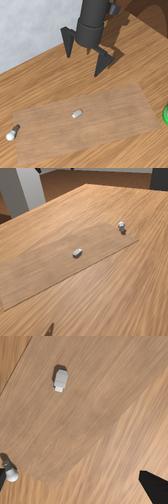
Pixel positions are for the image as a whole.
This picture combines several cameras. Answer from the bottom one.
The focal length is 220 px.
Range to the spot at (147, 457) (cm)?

45.2 centimetres

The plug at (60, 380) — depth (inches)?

14.4 inches

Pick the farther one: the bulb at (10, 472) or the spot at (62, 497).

the spot at (62, 497)

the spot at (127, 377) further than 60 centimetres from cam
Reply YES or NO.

NO

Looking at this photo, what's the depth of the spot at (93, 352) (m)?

0.359 metres

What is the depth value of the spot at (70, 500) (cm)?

50.0 centimetres

